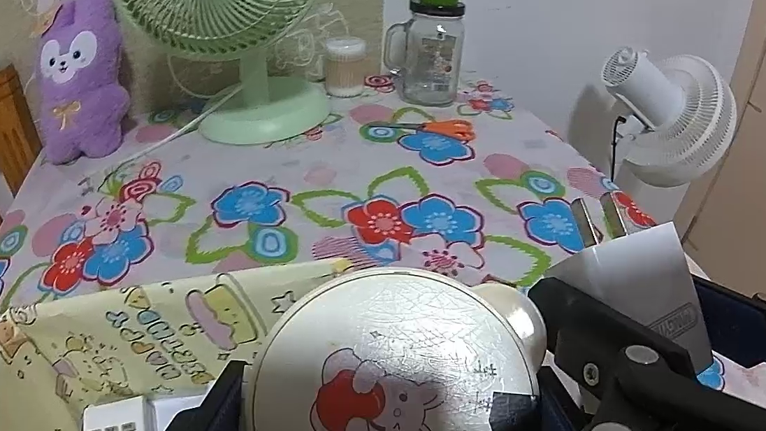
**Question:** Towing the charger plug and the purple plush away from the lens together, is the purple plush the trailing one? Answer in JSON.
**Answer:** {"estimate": "no"}

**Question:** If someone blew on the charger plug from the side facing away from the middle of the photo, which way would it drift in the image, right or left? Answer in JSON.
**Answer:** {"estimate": "left"}

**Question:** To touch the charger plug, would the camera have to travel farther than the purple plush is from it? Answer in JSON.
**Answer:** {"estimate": "no"}

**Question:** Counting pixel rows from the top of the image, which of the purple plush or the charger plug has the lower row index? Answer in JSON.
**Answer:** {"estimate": "the purple plush"}

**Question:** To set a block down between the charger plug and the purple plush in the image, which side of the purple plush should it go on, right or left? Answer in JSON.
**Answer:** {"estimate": "right"}

